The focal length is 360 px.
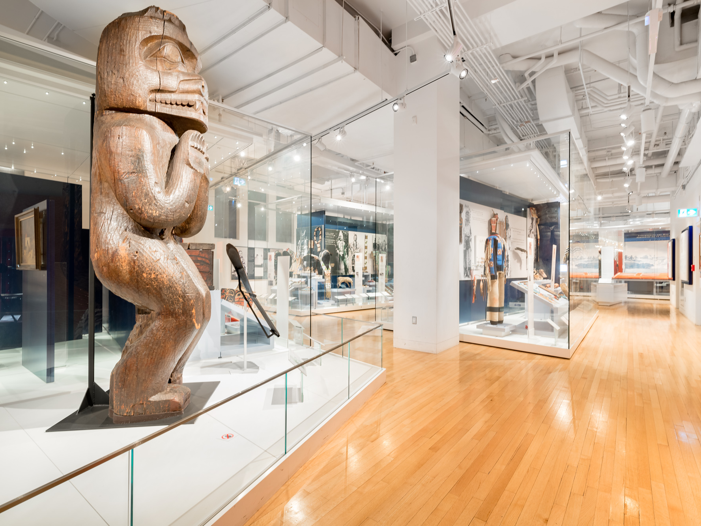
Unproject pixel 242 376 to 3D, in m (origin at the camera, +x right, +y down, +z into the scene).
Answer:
(-0.94, 0.99, 3.09)

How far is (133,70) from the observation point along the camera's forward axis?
1.94m

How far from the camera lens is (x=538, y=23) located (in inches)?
173

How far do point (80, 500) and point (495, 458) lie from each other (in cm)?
236

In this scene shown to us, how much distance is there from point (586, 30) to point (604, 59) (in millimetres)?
590

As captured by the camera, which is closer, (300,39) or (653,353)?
(300,39)

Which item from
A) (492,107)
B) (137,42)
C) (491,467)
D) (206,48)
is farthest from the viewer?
(492,107)

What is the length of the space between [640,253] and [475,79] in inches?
713

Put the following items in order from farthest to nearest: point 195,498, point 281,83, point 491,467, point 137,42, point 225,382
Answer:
point 281,83 > point 225,382 > point 491,467 > point 137,42 > point 195,498

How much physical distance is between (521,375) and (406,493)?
2.89 meters

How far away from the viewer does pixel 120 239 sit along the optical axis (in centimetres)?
187

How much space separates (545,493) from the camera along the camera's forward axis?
82.1 inches

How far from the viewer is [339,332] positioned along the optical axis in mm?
3439

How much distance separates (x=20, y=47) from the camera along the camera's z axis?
8.09 feet

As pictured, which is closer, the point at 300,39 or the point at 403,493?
the point at 403,493

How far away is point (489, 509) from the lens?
1934 millimetres

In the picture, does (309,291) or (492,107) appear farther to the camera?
(492,107)

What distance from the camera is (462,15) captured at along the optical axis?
4.23 m

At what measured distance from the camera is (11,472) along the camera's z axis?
1.58 m

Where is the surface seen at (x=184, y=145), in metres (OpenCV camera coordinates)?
(-0.98, -0.69, 2.08)

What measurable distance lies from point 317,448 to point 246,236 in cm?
201

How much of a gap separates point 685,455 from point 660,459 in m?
0.23

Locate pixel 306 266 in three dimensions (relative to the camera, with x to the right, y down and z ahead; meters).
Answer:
(-0.58, 0.04, 4.68)
